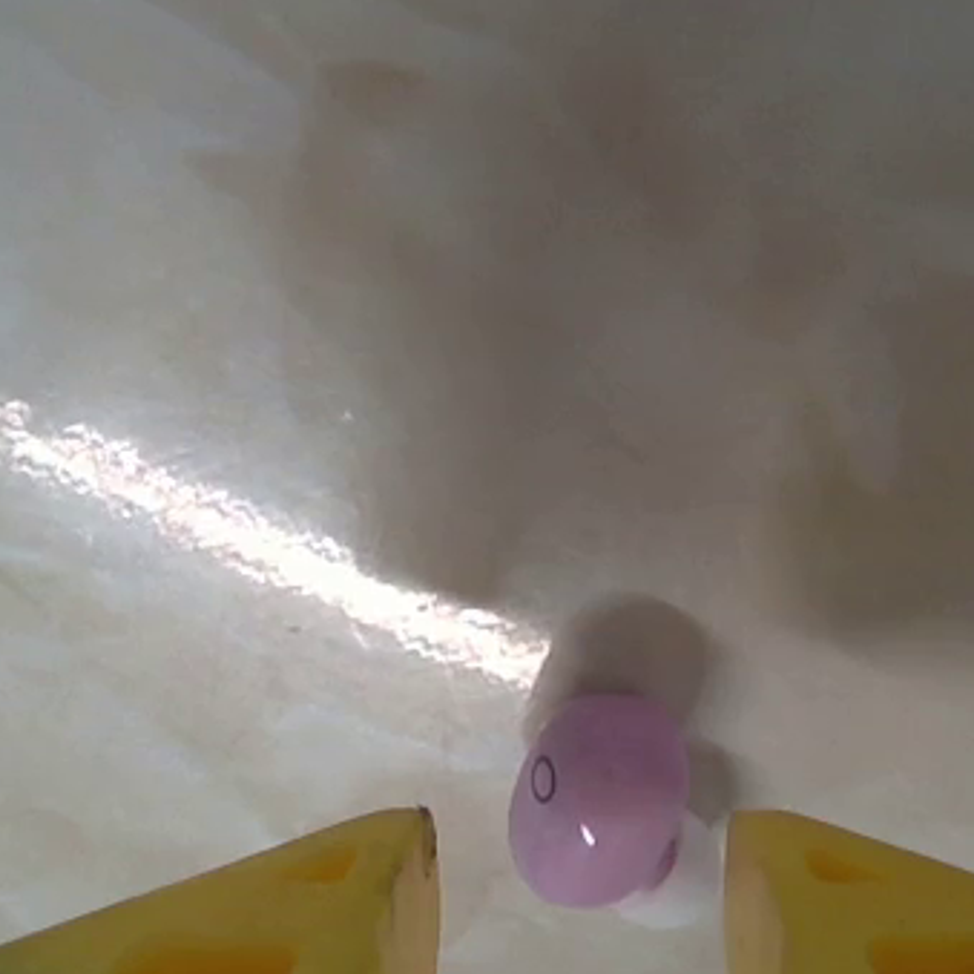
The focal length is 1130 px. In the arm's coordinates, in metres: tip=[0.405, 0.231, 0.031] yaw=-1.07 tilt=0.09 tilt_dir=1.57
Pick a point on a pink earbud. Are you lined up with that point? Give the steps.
Pink earbud: at (599, 794)
Going straight down, the gripper lands at: (588, 807)
Offset right in the picture ≈ 0.001 m
Offset up in the picture ≈ 0.002 m
Picture right, in the arm's axes = (cos(yaw), sin(yaw)) = (cos(-1.07), sin(-1.07)) = (0.480, -0.877)
Picture up, in the arm's axes = (-sin(yaw), cos(yaw)) = (0.877, 0.480)
Move = offset right × picture right + offset up × picture up = 0.001 × (0.480, -0.877) + 0.002 × (0.877, 0.480) = (0.002, 0.000) m
Goal = tip + move = (0.405, 0.231) + (0.002, 0.000) = (0.407, 0.231) m
Distance to move = √(0.002² + 0.000²) = 0.002 m
Lined up (within 0.02 m)? 0.002 < 0.02, so yes
